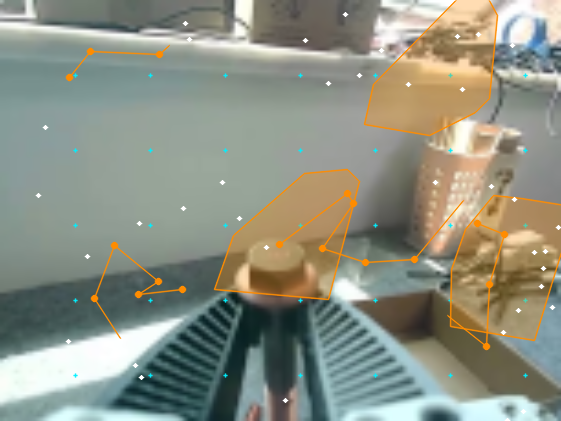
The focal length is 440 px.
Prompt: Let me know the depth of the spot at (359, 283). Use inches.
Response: 21.5

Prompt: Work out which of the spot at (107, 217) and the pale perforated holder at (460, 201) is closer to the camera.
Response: spot at (107, 217)

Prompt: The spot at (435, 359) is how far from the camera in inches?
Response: 16.7

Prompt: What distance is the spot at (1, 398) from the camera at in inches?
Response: 13.5

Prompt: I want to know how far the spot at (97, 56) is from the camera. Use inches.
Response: 16.1

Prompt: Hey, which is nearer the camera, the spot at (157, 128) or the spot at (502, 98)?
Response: spot at (157, 128)

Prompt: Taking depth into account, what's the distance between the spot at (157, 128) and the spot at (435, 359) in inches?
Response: 14.9

